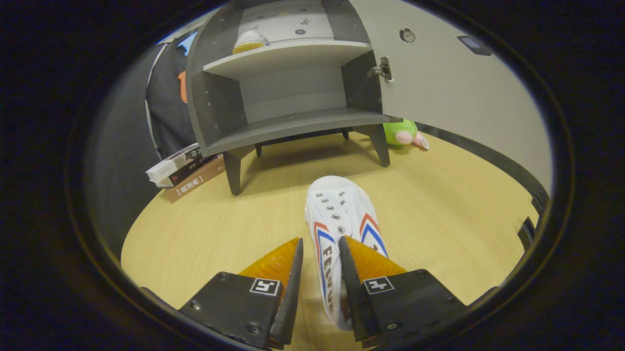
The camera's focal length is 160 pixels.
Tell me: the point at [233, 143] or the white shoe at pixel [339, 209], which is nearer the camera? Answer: The white shoe at pixel [339, 209].
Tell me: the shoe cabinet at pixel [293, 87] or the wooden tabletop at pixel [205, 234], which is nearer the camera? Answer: The wooden tabletop.
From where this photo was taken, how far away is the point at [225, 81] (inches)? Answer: About 10.7 in.
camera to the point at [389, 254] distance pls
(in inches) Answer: About 6.4 in.
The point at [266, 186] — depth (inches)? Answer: About 13.3 in.
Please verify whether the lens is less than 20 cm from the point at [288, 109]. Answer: Nope.
